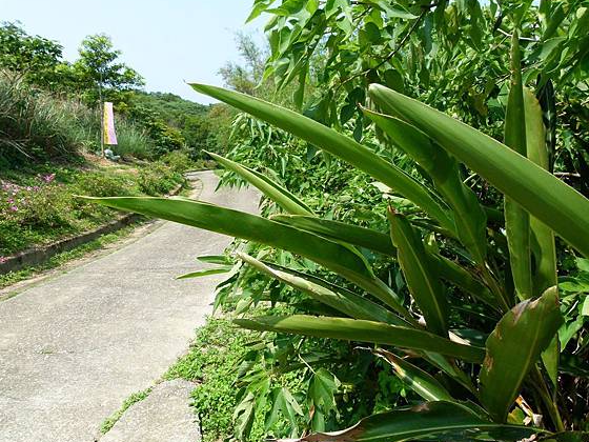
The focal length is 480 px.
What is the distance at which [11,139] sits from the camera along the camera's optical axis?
1077 cm

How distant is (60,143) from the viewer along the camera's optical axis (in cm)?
1228

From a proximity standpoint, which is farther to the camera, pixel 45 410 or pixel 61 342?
pixel 61 342

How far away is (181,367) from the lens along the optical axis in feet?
10.6

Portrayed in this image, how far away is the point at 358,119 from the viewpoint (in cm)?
138

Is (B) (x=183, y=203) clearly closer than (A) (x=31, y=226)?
Yes

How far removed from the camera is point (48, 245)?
6831mm

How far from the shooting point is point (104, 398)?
2969 millimetres

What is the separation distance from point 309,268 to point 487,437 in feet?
2.90

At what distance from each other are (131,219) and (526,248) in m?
9.95

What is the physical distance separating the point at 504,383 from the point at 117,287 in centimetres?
526

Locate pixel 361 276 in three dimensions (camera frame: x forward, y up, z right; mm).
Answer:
(784, -90, 108)

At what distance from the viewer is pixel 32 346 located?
3819mm

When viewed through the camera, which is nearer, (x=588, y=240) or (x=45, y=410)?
(x=588, y=240)

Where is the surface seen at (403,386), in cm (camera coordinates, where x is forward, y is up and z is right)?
(139, -48, 31)

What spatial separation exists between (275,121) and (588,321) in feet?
3.05

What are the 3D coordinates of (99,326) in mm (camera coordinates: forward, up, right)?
(4218, -918, -1695)

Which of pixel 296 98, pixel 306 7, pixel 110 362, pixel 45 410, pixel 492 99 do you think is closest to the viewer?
pixel 306 7

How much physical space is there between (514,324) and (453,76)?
172 cm

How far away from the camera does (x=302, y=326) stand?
0.67 m

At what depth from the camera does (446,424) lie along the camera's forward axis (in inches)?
26.7

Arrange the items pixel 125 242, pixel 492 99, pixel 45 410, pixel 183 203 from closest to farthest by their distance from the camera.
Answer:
pixel 183 203 → pixel 492 99 → pixel 45 410 → pixel 125 242

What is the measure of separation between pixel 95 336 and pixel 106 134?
11.8 metres
